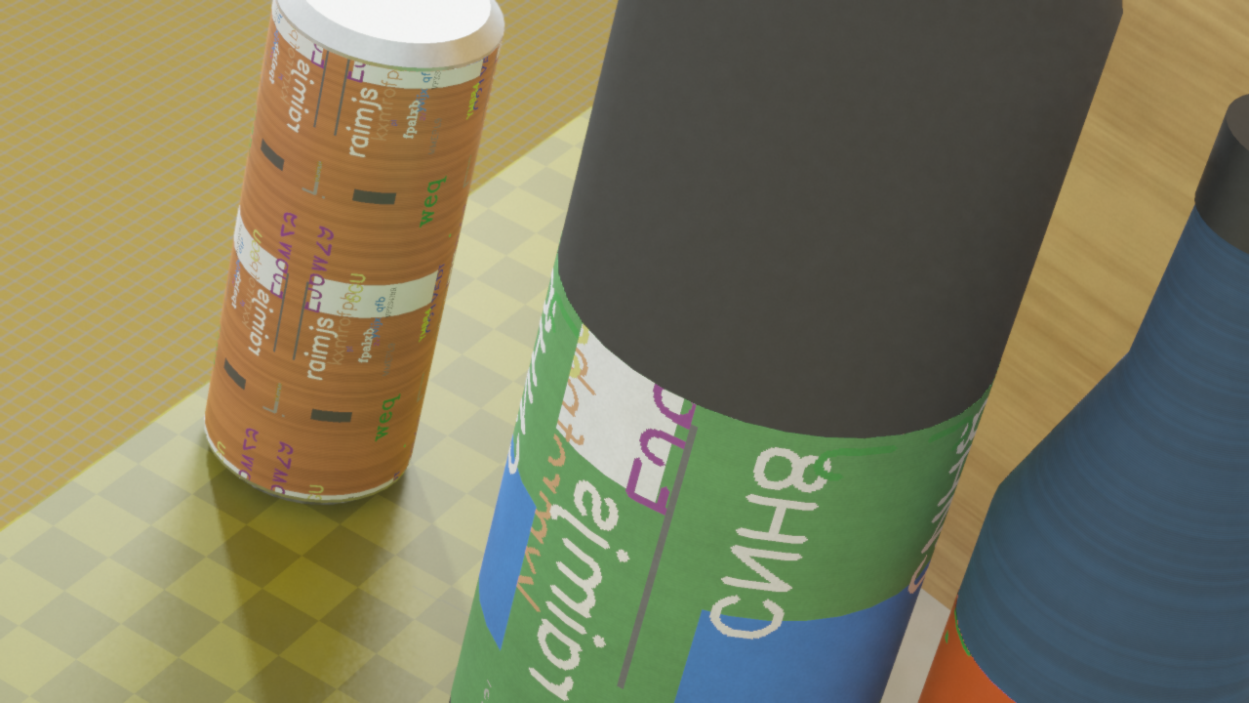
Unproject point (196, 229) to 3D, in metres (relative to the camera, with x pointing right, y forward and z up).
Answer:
(-0.343, 2.408, 0.097)

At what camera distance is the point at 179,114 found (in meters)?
2.540

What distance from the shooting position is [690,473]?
0.552 metres

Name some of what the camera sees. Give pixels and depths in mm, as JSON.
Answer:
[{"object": "can", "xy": [346, 239], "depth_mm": 693}]

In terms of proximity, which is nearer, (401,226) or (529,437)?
(529,437)

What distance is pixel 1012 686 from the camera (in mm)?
558

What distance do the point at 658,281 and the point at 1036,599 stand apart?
91 millimetres

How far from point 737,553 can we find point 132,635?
191 millimetres

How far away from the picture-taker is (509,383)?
803mm

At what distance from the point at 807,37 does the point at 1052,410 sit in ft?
0.792

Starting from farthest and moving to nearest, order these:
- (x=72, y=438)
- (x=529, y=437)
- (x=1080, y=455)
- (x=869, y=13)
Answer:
(x=72, y=438) → (x=529, y=437) → (x=1080, y=455) → (x=869, y=13)

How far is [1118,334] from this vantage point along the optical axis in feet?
2.295

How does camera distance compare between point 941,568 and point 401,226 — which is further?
point 941,568

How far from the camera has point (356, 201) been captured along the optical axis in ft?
2.255

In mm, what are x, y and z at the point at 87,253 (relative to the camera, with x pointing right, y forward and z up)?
(-421, 2350, 77)

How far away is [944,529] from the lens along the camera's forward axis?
757 millimetres

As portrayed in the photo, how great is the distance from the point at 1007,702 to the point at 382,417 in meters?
0.220

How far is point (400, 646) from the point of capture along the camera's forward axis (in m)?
0.709
